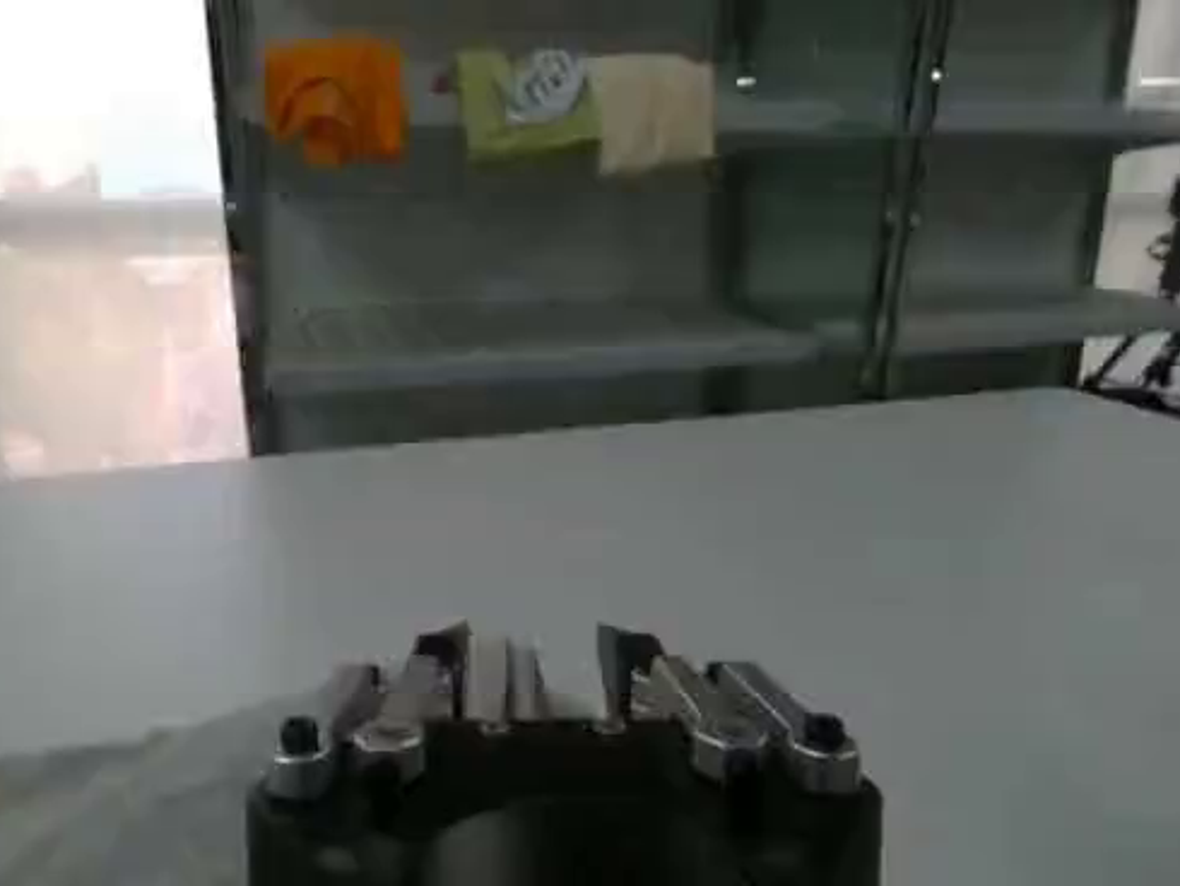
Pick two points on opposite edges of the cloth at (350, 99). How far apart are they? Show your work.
Physical span ≈ 18.1 cm
Opposite edges: (265, 107), (404, 95)
Apparent span = √((404 − 265)² + (107 − 95)²) = 140 px
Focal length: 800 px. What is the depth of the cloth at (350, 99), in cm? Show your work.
Distance from the camera = focal length × physical span ÷ apparent span = 800 × 18.1 ÷ 140 = 103.4 cm
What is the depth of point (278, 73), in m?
1.01
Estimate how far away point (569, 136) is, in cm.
110.8
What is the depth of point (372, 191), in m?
1.44
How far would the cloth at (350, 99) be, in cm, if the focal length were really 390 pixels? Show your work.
Distance from the camera = focal length × physical span ÷ apparent span = 390 × 18.1 ÷ 140 = 50.4 cm
